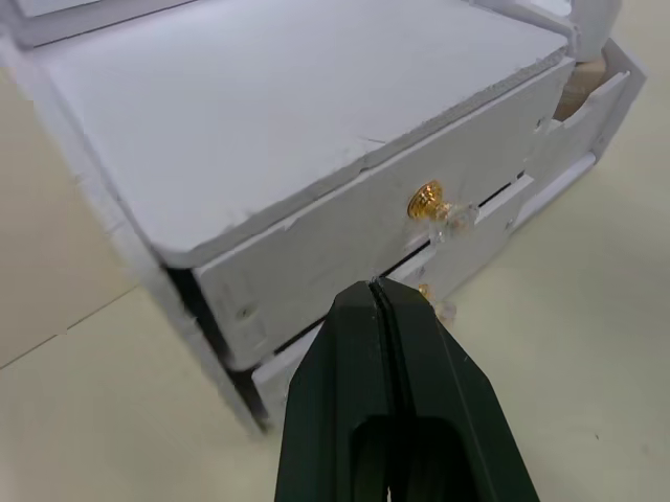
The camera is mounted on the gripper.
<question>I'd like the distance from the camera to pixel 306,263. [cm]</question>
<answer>11.2 cm.</answer>
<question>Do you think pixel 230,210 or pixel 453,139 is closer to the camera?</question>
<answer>Pixel 230,210.</answer>
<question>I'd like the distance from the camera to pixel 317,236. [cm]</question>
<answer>10.8 cm.</answer>
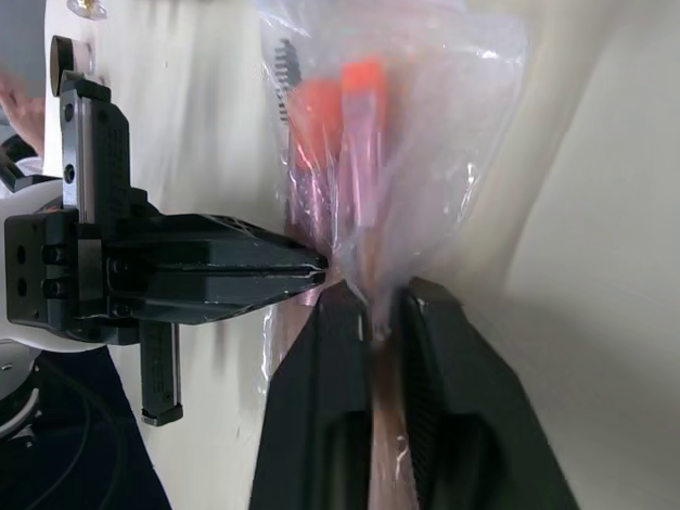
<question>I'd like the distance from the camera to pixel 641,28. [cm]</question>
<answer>6.8 cm.</answer>
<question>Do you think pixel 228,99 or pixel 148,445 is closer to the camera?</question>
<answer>Pixel 228,99.</answer>
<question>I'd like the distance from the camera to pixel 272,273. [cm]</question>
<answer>11.3 cm.</answer>
